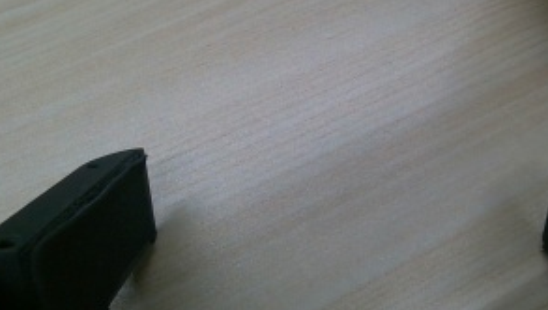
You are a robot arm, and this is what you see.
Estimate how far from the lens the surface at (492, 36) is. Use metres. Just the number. 0.117
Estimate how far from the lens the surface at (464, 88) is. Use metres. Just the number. 0.111
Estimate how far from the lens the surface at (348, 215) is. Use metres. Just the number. 0.099
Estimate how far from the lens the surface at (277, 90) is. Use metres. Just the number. 0.116
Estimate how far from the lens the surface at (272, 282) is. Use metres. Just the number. 0.095
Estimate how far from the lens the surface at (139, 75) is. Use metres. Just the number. 0.122
